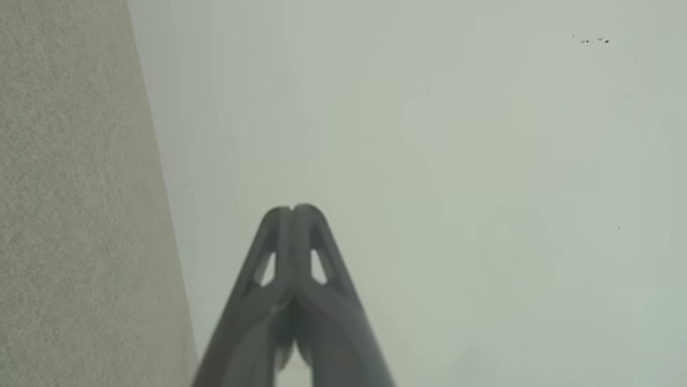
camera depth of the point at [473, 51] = 614 millimetres.
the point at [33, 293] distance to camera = 222 millimetres.
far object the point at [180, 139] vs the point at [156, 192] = The point at [180, 139].
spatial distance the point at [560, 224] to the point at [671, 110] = 221 millimetres.
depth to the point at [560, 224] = 779 millimetres.
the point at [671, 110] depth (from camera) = 681 millimetres.
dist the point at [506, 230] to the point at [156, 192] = 564 millimetres.
